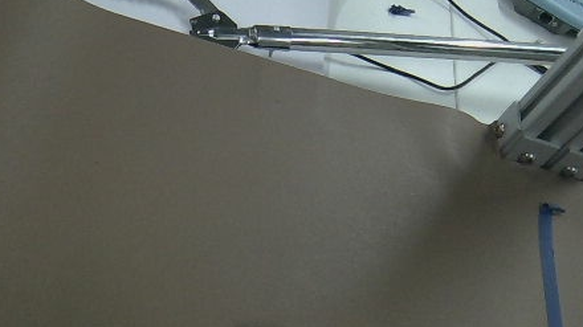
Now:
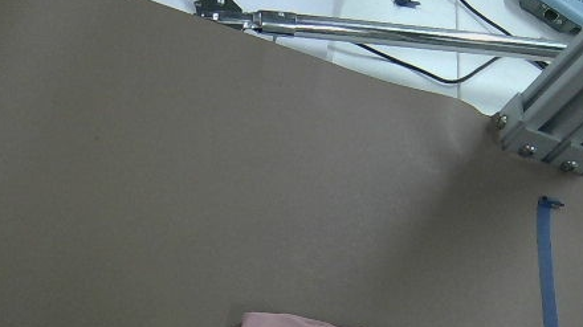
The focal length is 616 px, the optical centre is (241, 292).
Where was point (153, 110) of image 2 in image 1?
[152, 132]
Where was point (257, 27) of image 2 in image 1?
[253, 42]
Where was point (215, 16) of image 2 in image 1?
[210, 33]
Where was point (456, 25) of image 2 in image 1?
[451, 32]
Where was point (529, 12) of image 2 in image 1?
[524, 16]
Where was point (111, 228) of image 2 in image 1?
[114, 252]
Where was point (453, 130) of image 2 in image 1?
[452, 140]
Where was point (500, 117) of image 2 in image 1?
[498, 125]
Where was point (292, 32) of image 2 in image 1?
[287, 45]
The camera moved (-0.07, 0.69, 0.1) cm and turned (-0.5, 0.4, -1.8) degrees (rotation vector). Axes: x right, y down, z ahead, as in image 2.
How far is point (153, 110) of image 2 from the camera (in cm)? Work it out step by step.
Match in image 1: (152, 132)
Lens distortion: small
Corrected for the turn = (152, 132) rotated by (0.5, -0.4, 1.8) degrees = (153, 123)
Disparity in y = 123 − 110 = 13 px
Pixels from centre = 123 − 292 = -169 px
Depth = (focal length × move down − pixels from centre × move ahead) ÷ disparity = (616 × 0.69 − (-169) × 0.1) ÷ 13 = (425.04 − (-16.9)) ÷ 13 = 441.94 ÷ 13 = 34.0 cm
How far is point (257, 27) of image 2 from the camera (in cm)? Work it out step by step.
Match in image 1: (253, 42)
Lens distortion: small
Corrected for the turn = (253, 42) rotated by (0.5, -0.4, 1.8) degrees = (257, 36)
Disparity in y = 36 − 27 = 9 px, too small to triangulate
Estimated depth ≈ 51.4 cm
